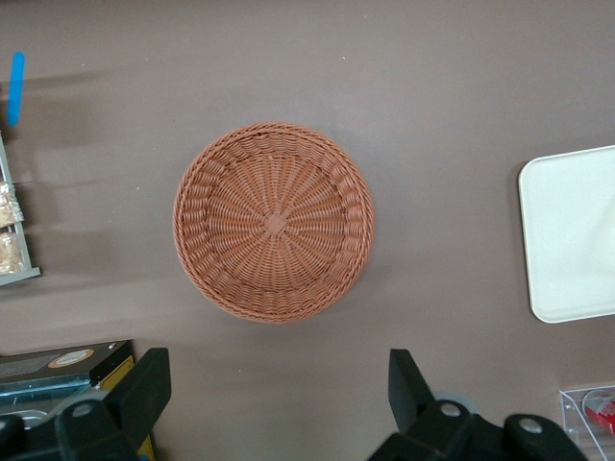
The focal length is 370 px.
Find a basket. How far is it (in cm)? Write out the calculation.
Position in the image: (274, 210)
Opposite edges: (173, 222), (373, 222)
Size in pixels = 373 - 173 = 200 px
Actual size: about 29.0 cm
Depth = focal length * actual size / size in pixels = 370 * 29.0 / 200 = 53.6 cm
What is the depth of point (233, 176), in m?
0.577
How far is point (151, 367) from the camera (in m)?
0.131
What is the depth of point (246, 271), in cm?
59.2
